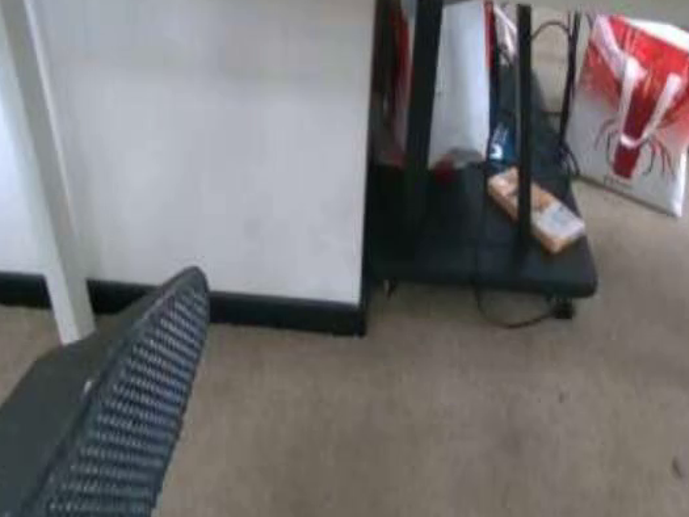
Depth reading at the point at (446, 172)? Tell me briefly. -> Around 123 centimeters.
Say which is more distant from the camera: the point at (272, 333) or the point at (641, 246). Answer in a sentence. -> The point at (641, 246) lies farther out.
Please estimate how far the point at (22, 40) lies from the point at (97, 7). Tell me briefly. -> Looks like 10 centimeters.
I'm trying to tell which is farther from the camera, the point at (97, 7) or the point at (567, 360). Answer in a sentence. -> The point at (567, 360) is further.
What's the spatial distance between the point at (446, 172) and the point at (641, 246)? Tell me briefly. -> 42 centimeters or so.
Say the depth of the point at (687, 356). Answer in a sentence. -> I'd estimate 106 centimeters.
